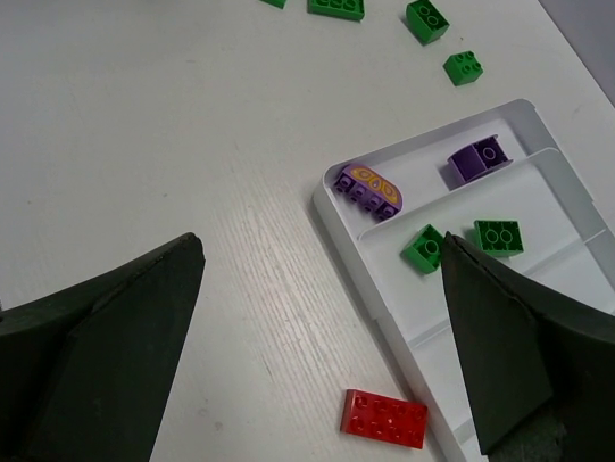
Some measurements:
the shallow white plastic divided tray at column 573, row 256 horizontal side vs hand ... right
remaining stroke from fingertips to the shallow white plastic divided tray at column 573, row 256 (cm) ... 16.9
